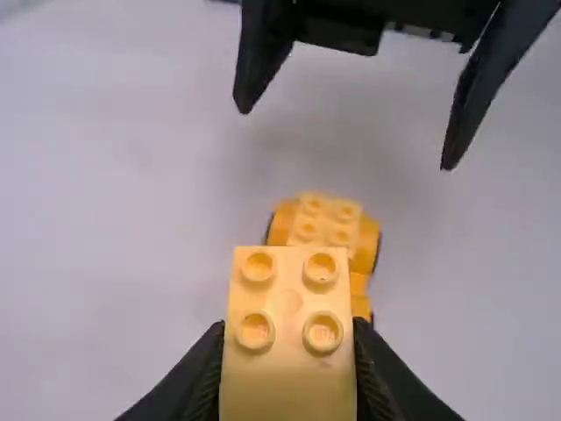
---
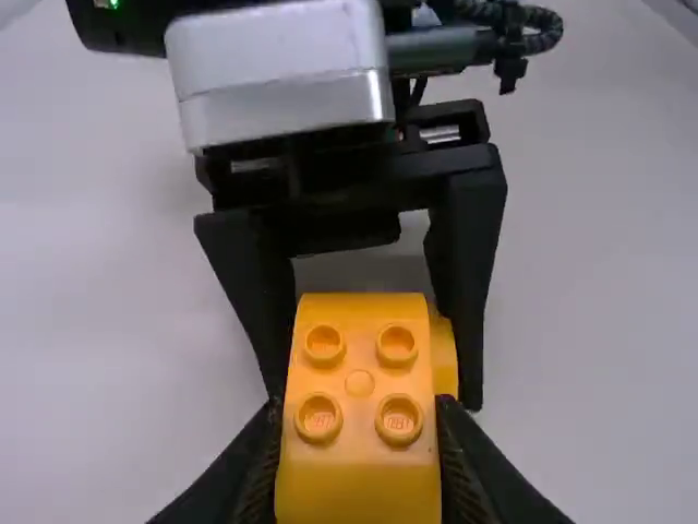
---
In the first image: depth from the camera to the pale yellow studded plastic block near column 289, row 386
about 3.1 inches

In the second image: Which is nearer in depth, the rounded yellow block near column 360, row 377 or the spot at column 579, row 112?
the rounded yellow block near column 360, row 377

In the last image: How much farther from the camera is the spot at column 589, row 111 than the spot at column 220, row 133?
about 8.1 inches

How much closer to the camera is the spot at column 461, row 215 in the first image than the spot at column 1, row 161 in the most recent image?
2.5 inches

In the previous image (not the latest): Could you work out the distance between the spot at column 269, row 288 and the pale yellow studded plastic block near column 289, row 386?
about 0.9 inches

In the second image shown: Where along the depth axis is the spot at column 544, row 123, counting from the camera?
about 11.0 inches

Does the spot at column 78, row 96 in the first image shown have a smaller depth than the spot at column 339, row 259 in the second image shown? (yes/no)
no

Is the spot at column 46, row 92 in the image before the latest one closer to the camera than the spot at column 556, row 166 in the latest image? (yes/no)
no

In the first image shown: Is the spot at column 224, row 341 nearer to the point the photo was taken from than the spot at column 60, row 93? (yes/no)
yes

